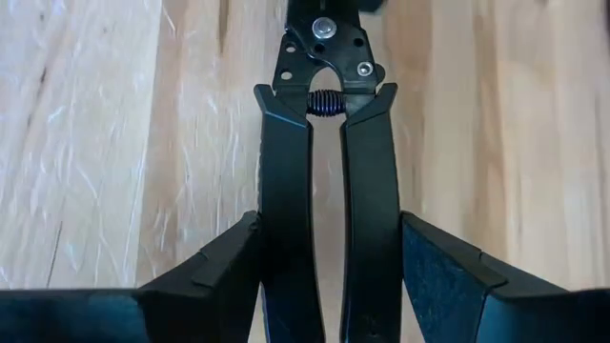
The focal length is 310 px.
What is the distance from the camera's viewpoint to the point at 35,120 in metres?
0.110

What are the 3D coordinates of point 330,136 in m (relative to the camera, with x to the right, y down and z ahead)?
(0.011, -0.017, 0.141)

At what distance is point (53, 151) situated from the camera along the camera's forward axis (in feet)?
0.363

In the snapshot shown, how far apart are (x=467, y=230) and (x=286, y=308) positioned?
10.9 centimetres

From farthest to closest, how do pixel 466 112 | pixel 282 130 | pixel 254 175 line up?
pixel 466 112
pixel 254 175
pixel 282 130

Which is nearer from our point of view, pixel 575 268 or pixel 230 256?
pixel 230 256

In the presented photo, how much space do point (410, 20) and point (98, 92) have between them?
0.491ft

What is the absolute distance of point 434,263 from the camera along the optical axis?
79mm

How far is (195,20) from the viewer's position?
0.427 ft

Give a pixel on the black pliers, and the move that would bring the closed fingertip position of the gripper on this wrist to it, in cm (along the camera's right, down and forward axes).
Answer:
(288, 181), offset (-1.6, -1.7, -1.2)

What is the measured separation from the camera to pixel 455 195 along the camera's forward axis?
0.156 metres

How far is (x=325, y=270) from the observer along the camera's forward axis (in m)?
0.133

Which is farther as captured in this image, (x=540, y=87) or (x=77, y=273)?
(x=540, y=87)

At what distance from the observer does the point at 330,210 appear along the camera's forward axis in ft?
0.450

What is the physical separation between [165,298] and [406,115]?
0.139 metres

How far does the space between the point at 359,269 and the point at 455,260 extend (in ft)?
0.101

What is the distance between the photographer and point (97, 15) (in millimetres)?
120

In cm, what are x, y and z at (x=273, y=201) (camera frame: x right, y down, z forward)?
(-1.1, 0.9, 9.7)
